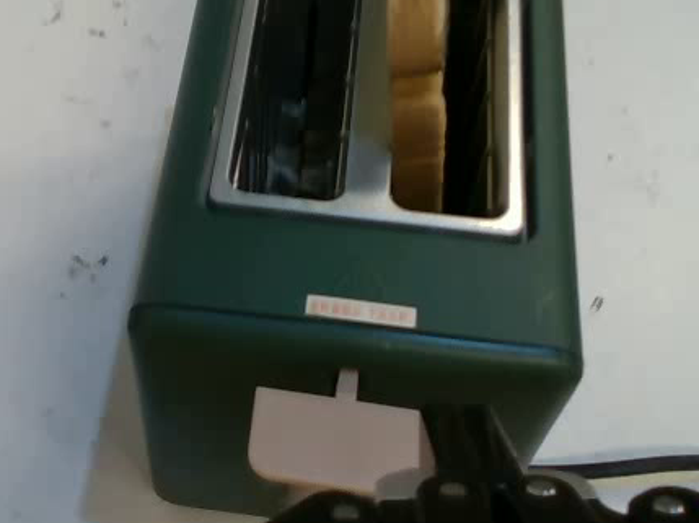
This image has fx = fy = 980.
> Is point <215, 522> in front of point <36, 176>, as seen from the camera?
Yes.
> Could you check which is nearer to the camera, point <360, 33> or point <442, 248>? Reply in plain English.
Closer: point <442, 248>
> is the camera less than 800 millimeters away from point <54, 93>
Yes.
